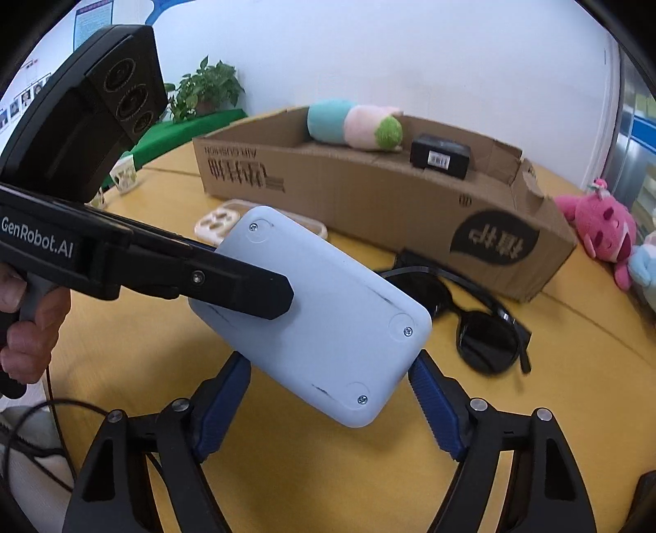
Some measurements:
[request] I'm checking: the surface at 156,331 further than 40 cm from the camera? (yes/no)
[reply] no
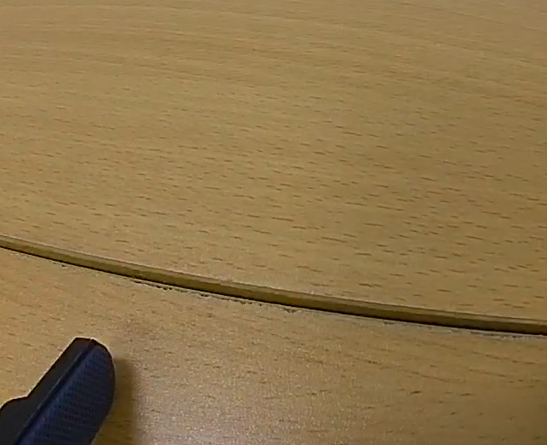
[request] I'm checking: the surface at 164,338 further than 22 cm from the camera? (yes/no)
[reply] no
